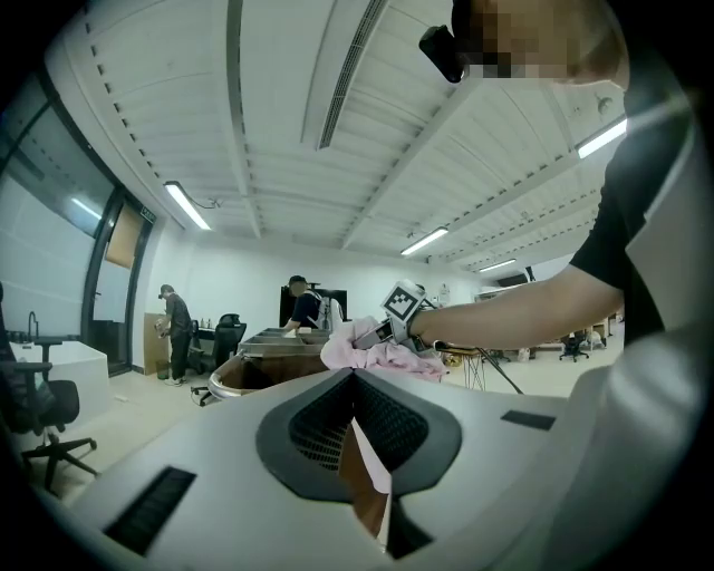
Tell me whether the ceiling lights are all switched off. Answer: No, several ceiling lights are on.
If I'm looking through this camera, how far away is point <404, 155>? Measure in m. Answer: 1.67
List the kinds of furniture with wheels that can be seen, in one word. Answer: Chairs
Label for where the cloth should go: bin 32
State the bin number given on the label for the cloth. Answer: The cloth should go in bin 32.
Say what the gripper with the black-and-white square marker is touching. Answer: The pink cloth
How far is the cloth at <374, 355> from me, looking through this camera? Measure in m. Answer: 0.34
point <229, 274> vs point <468, 193>, which is further away Answer: point <229, 274>
Answer this for the image: point <264, 273> closer to the camera than point <470, 213>? True or false? Answer: False.
